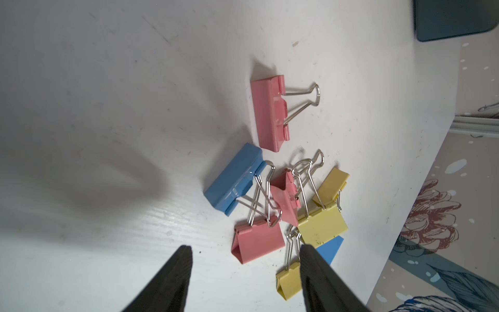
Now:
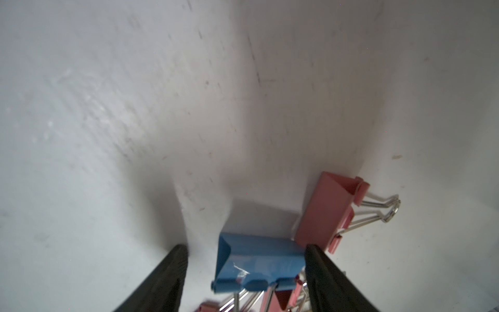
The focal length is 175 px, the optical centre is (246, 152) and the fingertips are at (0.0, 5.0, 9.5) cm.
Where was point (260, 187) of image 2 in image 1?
[219, 117]
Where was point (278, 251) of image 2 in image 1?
[247, 161]
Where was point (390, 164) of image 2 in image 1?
[295, 51]
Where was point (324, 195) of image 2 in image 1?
[260, 99]
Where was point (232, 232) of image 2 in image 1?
[222, 170]
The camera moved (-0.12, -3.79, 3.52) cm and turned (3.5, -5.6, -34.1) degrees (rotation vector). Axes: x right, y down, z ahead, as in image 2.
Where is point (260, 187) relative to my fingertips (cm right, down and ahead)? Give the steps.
In image 1: (219, 117)
Lens distortion: small
With the camera's turn undone = (219, 117) rotated by (-3.5, 5.6, 34.1) degrees = (256, 123)
Shift in y = 123 - 187 = -64 px
Pixels from centre = 123 - 152 = -29 px
Depth = (focal length * move down - pixels from centre * move ahead) / shift = (175 * (-3.79) - (-29) * 3.52) / (-64) = (-663.25 - (-102.08)) / (-64) = -561.17 / (-64) = 8.8 cm
Right of the camera = (x - centre x) * depth / focal length = (260 - 246) * 8.8 / 175 = 0.7 cm
Down from the camera = (y - centre y) * depth / focal length = (187 - 152) * 8.8 / 175 = 1.8 cm
Offset = (right, down, depth) - fingertips = (0.7, 1.8, 8.8) - (0.0, 5.0, 9.5) = (0.7, -3.2, -0.7) cm
Would closing now pinch that exact spot? no
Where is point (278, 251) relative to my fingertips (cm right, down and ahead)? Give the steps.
In image 1: (247, 161)
Lens distortion: small, but non-square pixels can throw off triangulation
Depth by eye: about 9.5 cm
Right of the camera: about 1.7 cm
Down from the camera: about 5.0 cm
Offset = (right, down, depth) - fingertips = (1.7, 5.0, 9.5) - (0.0, 5.0, 9.5) = (1.7, 0.0, 0.0) cm
Would closing now pinch that exact spot? yes
